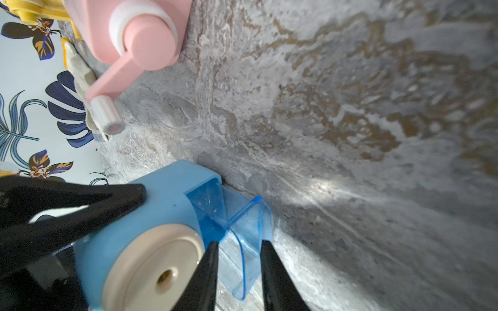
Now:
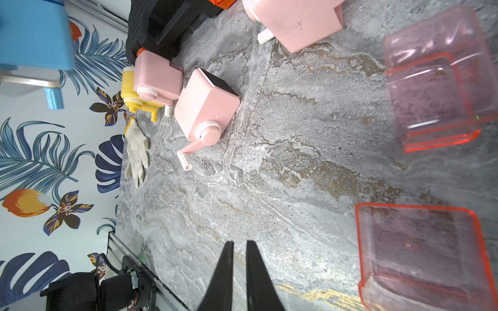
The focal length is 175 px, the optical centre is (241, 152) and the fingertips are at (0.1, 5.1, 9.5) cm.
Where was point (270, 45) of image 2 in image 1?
out of view
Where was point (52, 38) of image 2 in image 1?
out of view
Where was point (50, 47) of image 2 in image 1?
out of view
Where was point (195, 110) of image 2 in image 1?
out of view
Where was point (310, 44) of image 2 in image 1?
out of view
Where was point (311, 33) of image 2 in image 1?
out of view
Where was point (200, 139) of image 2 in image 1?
[127, 56]
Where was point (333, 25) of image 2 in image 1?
out of view
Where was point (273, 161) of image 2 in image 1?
[311, 91]
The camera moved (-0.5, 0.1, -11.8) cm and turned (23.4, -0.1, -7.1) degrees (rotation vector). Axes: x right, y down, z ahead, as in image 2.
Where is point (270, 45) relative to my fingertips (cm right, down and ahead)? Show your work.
Match in image 1: out of view, so can't triangulate
Depth by eye ≈ 21.6 cm
Right of the camera ≈ 3.6 cm
Down from the camera ≈ -12.4 cm
Offset = (right, down, depth) - fingertips = (3.6, -12.4, 21.6) - (0.1, 5.1, 9.5) = (3.5, -17.5, 12.1) cm
Would the fingertips close on that exact spot? no
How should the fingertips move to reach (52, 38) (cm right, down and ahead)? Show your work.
Match in image 1: out of view, so can't triangulate
Depth by eye ≈ 16.4 cm
Right of the camera ≈ -17.8 cm
Down from the camera ≈ -10.0 cm
Offset = (right, down, depth) - fingertips = (-17.8, -10.0, 16.4) - (0.1, 5.1, 9.5) = (-17.9, -15.1, 6.9) cm
Would the fingertips close on that exact spot? no
